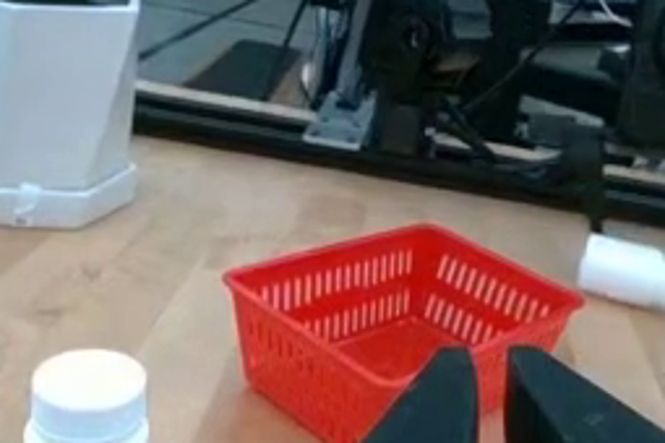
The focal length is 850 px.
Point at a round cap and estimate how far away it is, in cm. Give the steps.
Pixel: (89, 381)
Endpoints: (32, 396), (144, 396)
Size in pixels = 144 - 32 = 112 px
Actual size ≈ 3.4 cm
Distance = focal length * actual size / size in pixels = 850 * 3.4 / 112 = 25.8 cm
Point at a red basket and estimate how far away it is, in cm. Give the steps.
Pixel: (355, 306)
Endpoints: (246, 373), (570, 292)
Size in pixels = sqrt((570 - 246)^2 + (373 - 292)^2) = 334 px
Actual size ≈ 17.0 cm
Distance = focal length * actual size / size in pixels = 850 * 17.0 / 334 = 43.3 cm
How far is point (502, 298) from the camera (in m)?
0.465
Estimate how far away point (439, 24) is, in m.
0.688
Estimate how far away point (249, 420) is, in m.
0.389
